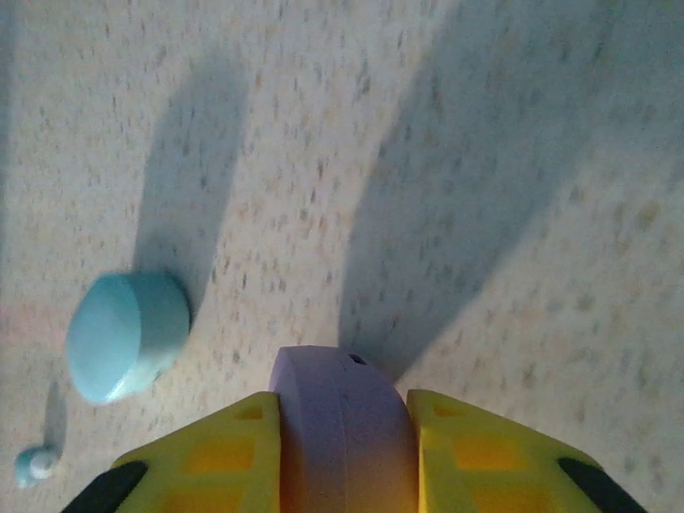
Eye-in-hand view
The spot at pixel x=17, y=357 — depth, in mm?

Approx. 256 millimeters

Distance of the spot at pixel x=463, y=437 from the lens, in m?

Approx. 0.070 meters

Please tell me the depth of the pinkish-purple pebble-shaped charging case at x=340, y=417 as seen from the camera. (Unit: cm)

Approx. 8.2 centimeters

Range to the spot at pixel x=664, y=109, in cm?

Approx. 8.6 centimeters

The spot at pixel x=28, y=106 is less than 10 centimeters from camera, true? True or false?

False

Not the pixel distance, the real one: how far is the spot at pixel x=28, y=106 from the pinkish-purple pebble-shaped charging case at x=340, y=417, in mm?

Approx. 271 millimeters

